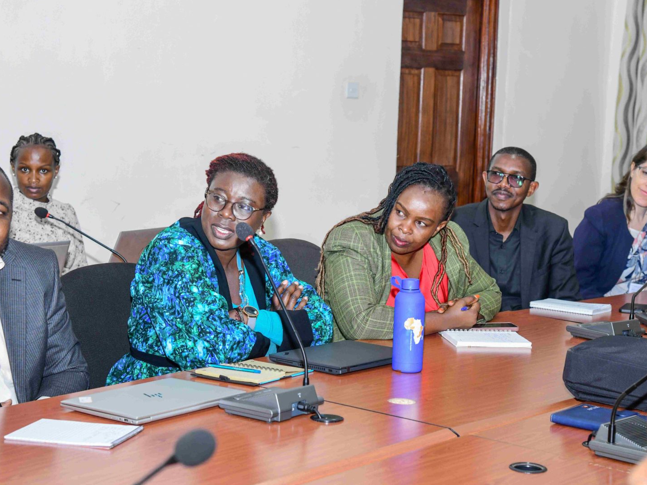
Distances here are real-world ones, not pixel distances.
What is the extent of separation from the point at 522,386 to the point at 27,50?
125 inches

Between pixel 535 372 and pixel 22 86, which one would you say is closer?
pixel 535 372

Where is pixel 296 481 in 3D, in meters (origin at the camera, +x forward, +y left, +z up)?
(1.38, 0.04, -0.38)

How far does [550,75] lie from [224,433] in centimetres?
504

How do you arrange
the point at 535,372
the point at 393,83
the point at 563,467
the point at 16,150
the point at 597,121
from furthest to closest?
the point at 597,121 → the point at 393,83 → the point at 16,150 → the point at 535,372 → the point at 563,467

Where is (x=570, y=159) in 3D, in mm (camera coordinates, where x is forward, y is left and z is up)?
(6247, -1798, 602)

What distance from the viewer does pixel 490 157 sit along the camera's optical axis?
19.5 ft

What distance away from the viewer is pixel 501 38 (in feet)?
19.0

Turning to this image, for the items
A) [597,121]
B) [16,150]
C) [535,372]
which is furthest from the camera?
[597,121]

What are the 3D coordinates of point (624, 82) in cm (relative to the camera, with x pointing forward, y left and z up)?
(626, -220, 117)

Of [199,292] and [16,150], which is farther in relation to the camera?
[16,150]

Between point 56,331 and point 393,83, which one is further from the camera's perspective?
point 393,83

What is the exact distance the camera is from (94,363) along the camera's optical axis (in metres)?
2.38

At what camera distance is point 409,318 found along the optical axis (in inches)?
80.5

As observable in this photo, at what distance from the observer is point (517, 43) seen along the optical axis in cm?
583

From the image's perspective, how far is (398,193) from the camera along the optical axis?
2.78 meters

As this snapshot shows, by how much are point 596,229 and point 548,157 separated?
2281 mm

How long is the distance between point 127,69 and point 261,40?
2.68 feet

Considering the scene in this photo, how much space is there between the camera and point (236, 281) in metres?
2.58

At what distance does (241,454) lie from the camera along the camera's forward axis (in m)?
1.49

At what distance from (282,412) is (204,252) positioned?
837 millimetres

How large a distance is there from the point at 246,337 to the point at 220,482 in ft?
3.04

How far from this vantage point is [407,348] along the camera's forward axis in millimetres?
2083
